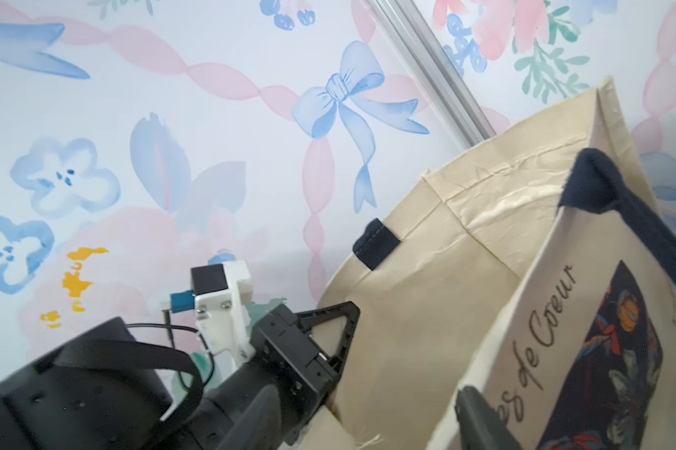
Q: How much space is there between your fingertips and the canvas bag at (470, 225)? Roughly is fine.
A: ~206 millimeters
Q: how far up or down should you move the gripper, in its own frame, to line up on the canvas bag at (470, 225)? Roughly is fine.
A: down: 43 millimeters
